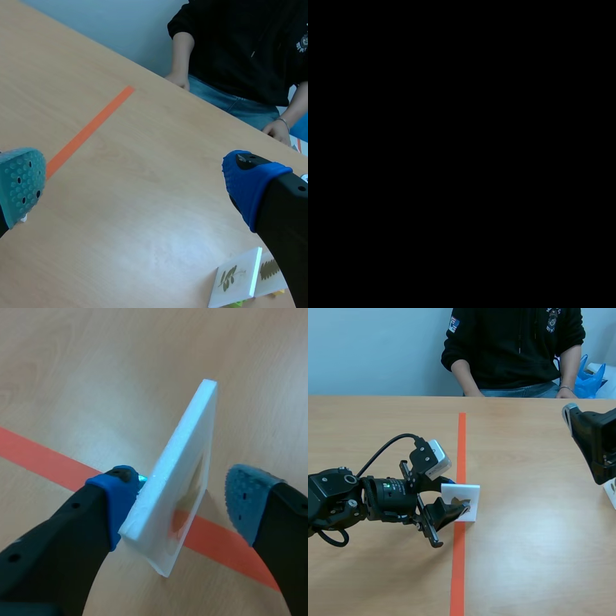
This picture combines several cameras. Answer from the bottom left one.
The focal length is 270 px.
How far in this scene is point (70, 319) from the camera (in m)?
0.251

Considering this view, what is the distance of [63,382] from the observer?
0.709 feet

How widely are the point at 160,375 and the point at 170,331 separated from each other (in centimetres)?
5.3

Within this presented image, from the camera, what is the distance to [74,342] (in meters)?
0.236

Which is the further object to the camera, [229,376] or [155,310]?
[155,310]

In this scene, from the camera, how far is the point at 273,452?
0.574 feet

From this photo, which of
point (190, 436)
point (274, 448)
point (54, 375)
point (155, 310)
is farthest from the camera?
point (155, 310)

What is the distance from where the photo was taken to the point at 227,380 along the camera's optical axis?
0.673ft

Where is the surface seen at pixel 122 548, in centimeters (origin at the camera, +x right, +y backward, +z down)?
(-1.8, -15.4, 5.0)

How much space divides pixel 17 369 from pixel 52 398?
4.9 centimetres

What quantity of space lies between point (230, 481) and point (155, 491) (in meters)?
0.067

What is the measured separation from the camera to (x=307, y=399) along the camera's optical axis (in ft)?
0.630

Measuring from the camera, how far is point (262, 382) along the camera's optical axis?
202mm

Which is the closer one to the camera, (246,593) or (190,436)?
(190,436)

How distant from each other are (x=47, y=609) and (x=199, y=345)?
0.221 m

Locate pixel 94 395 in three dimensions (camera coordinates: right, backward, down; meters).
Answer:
(-0.046, -0.207, -0.051)

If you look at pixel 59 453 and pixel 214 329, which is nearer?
pixel 59 453

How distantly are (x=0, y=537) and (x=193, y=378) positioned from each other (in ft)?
0.561

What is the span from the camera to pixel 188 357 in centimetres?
21.9

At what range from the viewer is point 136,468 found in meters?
0.177

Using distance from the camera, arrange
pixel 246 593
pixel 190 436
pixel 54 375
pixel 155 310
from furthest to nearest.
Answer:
pixel 155 310 → pixel 54 375 → pixel 246 593 → pixel 190 436

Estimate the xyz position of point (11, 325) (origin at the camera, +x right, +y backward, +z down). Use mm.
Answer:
(-132, -253, -127)

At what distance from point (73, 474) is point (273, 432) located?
0.137m
